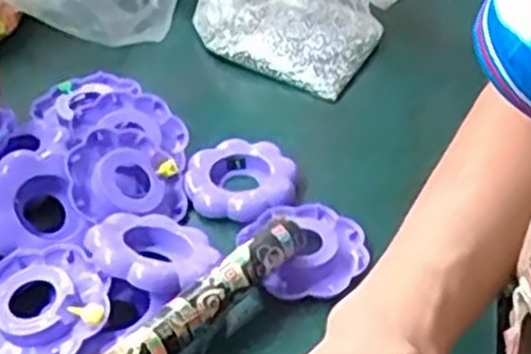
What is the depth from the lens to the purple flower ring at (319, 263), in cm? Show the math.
Opposite edges: (237, 243), (367, 243)
Actual size parallel to the image plane ≈ 8.8 cm
Size in pixels = 367 − 237 = 130 px
Focal length ≈ 800 px
Distance from the camera = focal length × actual size / size in pixels = 800 × 8.8 / 130 = 54.2 cm
